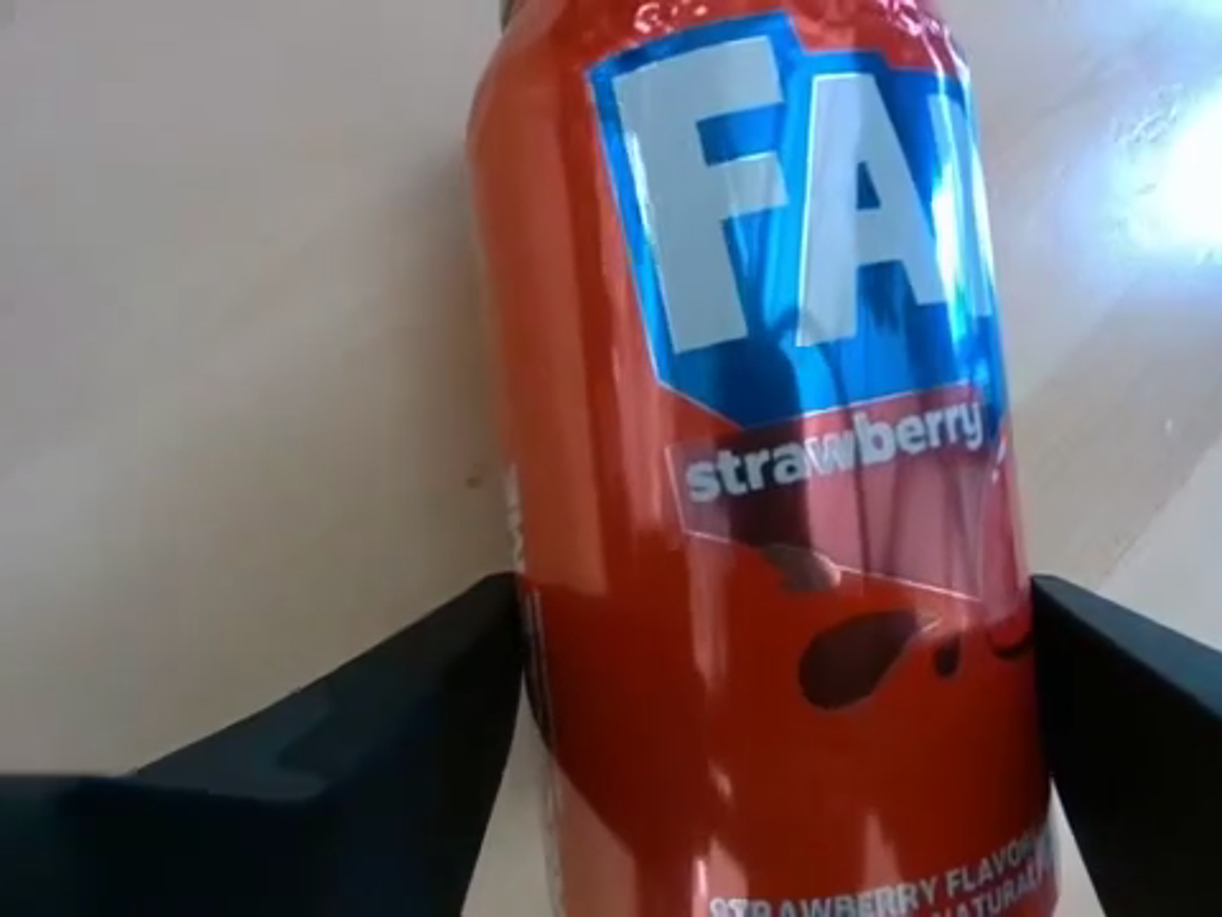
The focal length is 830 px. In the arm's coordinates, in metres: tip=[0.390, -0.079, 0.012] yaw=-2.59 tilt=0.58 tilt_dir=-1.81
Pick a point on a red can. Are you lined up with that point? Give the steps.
Red can: pixel (757, 485)
Going straight down, the gripper lands at: (750, 609)
Gap right in the picture ≈ -0.017 m
Gap up in the picture ≈ 0.015 m
Picture right, in the arm's axes = (cos(yaw), sin(yaw)) = (cos(-2.59), sin(-2.59)) = (-0.852, -0.524)
Picture up, in the arm's axes = (-sin(yaw), cos(yaw)) = (0.524, -0.852)
Move = gap right · picture right + gap up · picture up = -0.017 · (-0.852, -0.524) + 0.015 · (0.524, -0.852) = (0.022, -0.004) m
Target = tip + move = (0.390, -0.079) + (0.022, -0.004) = (0.412, -0.083) m
Length of the move = √(0.022² + (-0.004)²) = 0.022 m
Lined up (within 0.02 m)? 0.022 ≥ 0.02, so no
